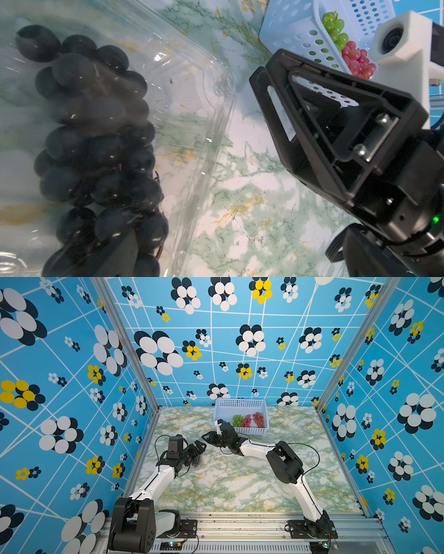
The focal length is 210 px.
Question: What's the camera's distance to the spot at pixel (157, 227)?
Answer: about 0.132 m

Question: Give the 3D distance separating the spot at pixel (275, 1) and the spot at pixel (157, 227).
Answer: about 0.262 m

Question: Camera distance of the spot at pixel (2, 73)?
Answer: about 0.125 m

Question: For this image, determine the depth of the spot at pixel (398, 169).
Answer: about 0.106 m

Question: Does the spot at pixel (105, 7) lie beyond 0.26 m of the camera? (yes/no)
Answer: no

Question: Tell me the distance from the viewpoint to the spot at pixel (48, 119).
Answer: about 0.139 m

